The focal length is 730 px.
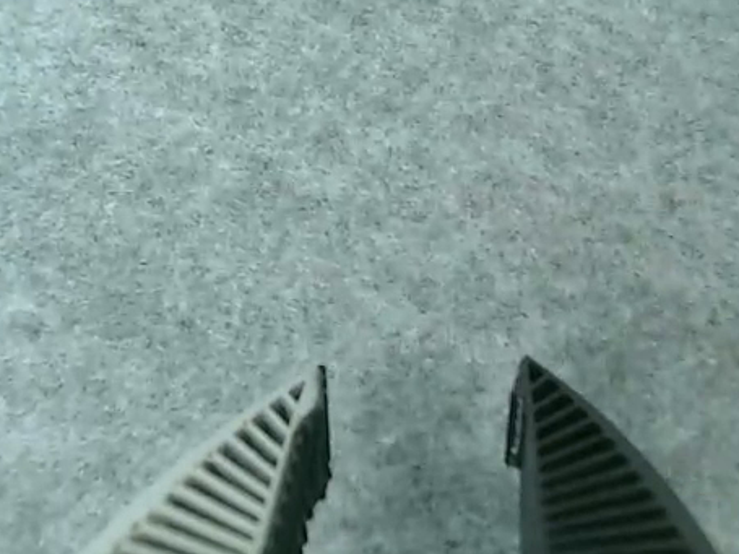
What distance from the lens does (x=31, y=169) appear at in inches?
7.80

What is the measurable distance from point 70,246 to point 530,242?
119mm

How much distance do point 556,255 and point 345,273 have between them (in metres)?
0.06

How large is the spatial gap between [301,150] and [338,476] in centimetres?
8.9

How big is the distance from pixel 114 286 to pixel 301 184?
0.179 feet

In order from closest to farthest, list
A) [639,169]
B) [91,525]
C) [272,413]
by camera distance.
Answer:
[272,413]
[91,525]
[639,169]

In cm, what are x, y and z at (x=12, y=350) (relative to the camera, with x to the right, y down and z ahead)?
(-8.5, 1.8, 18.2)

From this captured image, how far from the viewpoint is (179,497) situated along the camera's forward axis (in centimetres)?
9.7

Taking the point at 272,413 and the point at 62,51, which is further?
the point at 62,51

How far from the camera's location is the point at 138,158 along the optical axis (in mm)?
201

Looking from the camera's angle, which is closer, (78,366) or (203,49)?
(78,366)

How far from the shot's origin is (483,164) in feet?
0.67

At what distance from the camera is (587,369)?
187 millimetres

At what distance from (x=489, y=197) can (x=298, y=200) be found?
5.3 centimetres

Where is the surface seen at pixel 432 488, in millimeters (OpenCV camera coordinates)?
(15, 51, 174)

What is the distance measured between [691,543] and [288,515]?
5.2 cm

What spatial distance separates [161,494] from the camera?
9.7cm

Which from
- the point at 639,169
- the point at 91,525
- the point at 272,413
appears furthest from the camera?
the point at 639,169

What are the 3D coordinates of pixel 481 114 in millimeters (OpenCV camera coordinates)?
(32, -47, 211)

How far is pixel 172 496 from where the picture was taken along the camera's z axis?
0.10 metres

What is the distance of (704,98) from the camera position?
21.7 centimetres

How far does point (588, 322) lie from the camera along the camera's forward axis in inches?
7.52
